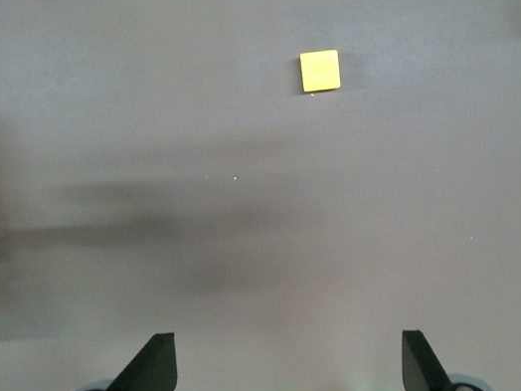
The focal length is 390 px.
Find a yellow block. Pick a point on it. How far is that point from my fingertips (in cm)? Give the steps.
Where the fingertips would meet: at (289, 338), depth ≈ 16.4 cm
Yellow block: at (319, 65), depth ≈ 51.0 cm
Forward = object depth − fingertip depth = 51.0 − 16.4 = 34.6 cm
Right of the fingertips ≈ 1.7 cm
Down from the fingertips ≈ -23.7 cm
Total distance = √(forward² + right² + down²) = √(34.6² + 1.7² + (-23.7)²) = 42.0 cm
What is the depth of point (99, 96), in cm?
56.1
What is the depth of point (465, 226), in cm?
61.9
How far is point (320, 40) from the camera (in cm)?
54.2
